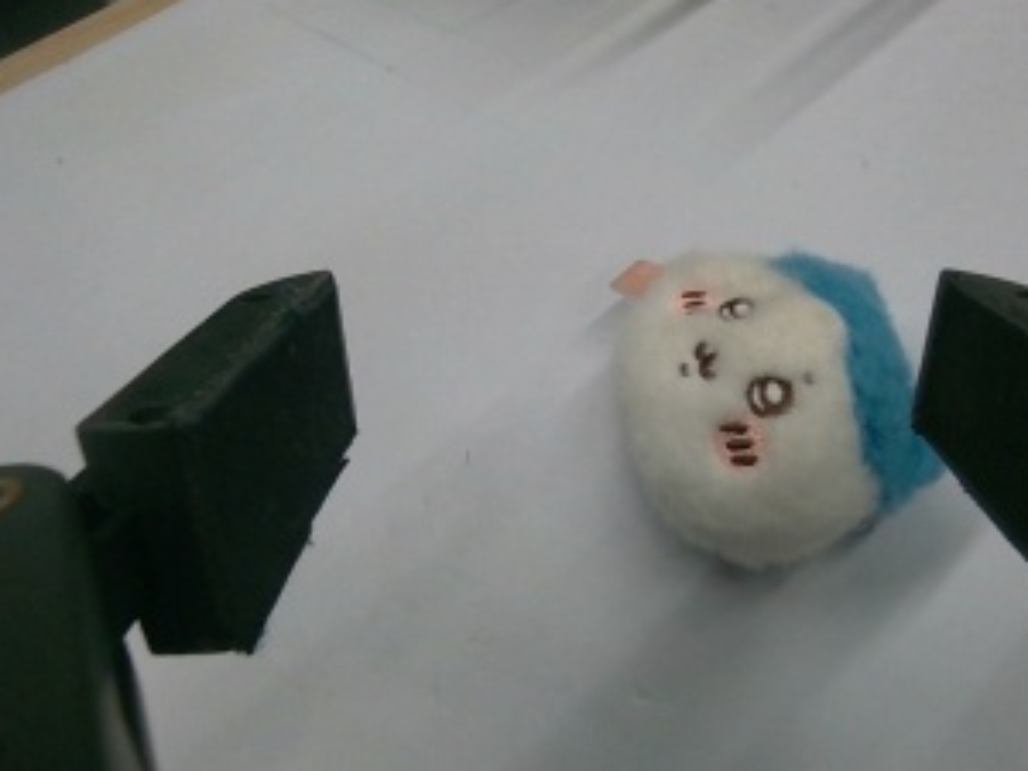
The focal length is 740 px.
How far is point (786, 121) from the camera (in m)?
0.21
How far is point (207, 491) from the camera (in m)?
0.07
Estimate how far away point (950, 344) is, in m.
0.10
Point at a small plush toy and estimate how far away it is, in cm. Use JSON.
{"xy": [779, 454], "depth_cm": 12.2}
